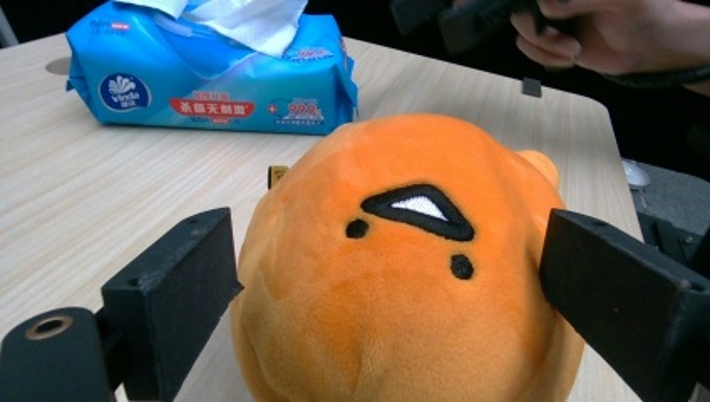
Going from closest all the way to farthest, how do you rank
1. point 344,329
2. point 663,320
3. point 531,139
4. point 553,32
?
point 663,320
point 344,329
point 553,32
point 531,139

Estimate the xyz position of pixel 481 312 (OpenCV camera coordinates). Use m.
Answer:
(0.028, 0.025, 0.081)

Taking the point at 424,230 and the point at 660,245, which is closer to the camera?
the point at 424,230

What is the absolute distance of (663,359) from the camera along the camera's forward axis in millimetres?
62

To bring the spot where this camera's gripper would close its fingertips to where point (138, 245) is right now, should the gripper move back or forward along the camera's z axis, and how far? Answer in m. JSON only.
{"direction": "forward", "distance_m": 0.090}

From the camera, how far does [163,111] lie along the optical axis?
27.1 centimetres

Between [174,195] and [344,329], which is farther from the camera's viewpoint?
[174,195]

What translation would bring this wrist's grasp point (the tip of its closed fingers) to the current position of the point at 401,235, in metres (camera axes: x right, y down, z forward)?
(0.002, 0.001, -0.025)

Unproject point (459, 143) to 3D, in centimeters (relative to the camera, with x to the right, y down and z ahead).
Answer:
(3.1, -1.7, 10.6)

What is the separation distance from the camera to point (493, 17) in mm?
207

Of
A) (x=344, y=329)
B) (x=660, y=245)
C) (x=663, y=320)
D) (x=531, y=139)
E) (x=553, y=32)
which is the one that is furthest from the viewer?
(x=660, y=245)

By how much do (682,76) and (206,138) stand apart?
365mm

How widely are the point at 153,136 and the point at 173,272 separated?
0.257 meters

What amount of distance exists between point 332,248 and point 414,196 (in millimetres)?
25

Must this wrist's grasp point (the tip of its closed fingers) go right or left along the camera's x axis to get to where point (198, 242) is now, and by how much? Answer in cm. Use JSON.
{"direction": "left", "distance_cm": 4.2}

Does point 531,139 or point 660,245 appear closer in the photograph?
point 531,139

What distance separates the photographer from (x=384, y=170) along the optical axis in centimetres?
9.9

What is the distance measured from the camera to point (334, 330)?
8.2 centimetres

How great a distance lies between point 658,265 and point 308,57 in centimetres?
26.2

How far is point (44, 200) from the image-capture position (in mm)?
221

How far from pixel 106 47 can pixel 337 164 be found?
0.241 metres

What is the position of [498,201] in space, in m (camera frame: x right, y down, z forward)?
(0.039, 0.000, 0.098)

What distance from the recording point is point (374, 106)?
1.158 ft

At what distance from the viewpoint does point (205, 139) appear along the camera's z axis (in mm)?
284

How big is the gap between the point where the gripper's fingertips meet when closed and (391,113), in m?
0.253

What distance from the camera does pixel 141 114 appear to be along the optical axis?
273 millimetres

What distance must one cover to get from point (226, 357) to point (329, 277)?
0.348 ft
